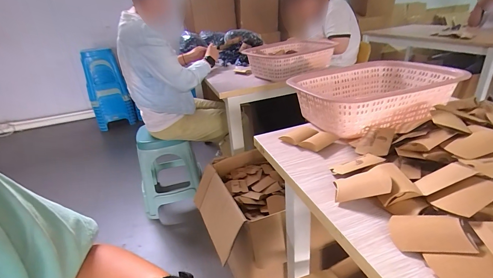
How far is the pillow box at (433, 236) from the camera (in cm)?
34.3
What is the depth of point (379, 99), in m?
0.643
